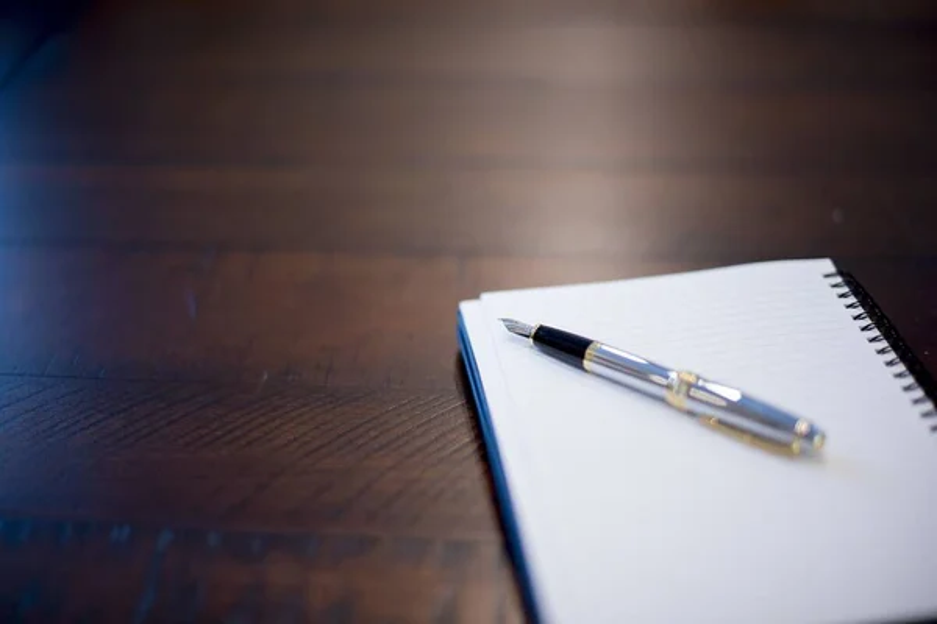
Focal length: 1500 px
* **the silver pen barrel at 680,390 depth (from camera):** 58.2 centimetres.
* **the spot at 378,498 distance from lens:** 57.3 centimetres.
* **the spot at 520,167 camera depth:** 80.0 centimetres.
* **Euclidean the spot at 520,167–the silver pen barrel at 680,390:** 24.9 centimetres.
* **lens-to-spot at 773,239 distance:** 73.1 centimetres.
* **the spot at 584,167 distance from viewpoint:** 79.8 centimetres.
